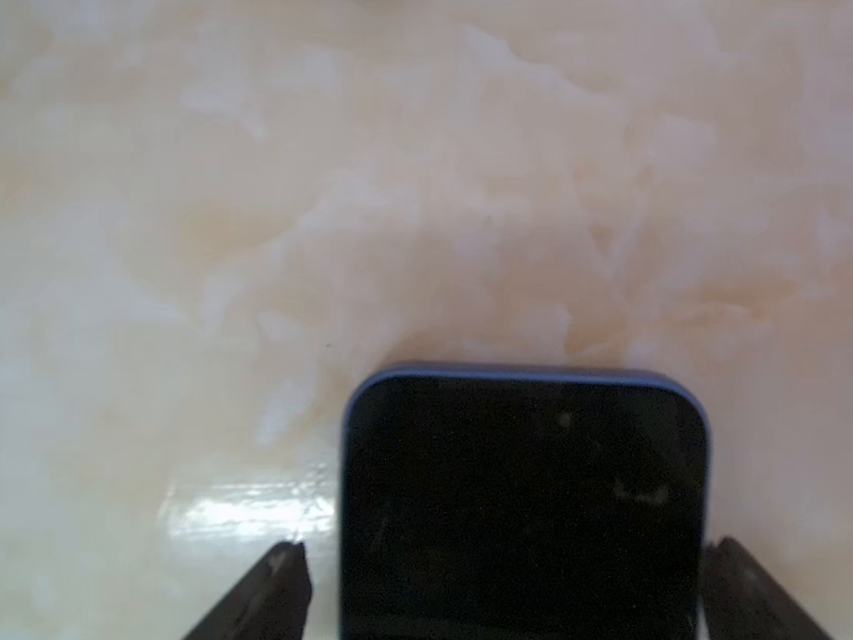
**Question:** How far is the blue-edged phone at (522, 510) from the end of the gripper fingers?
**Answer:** 11 mm

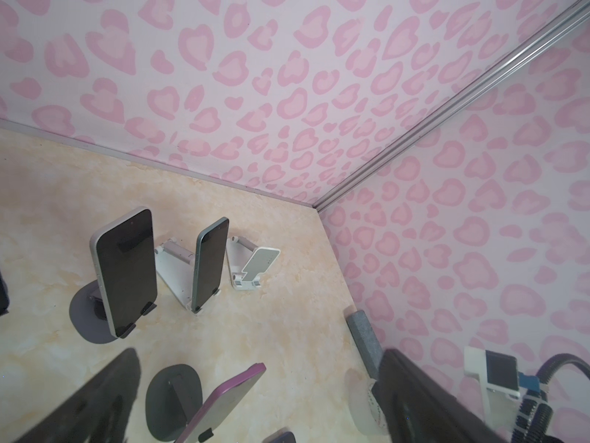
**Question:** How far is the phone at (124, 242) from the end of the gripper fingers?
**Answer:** 214 mm

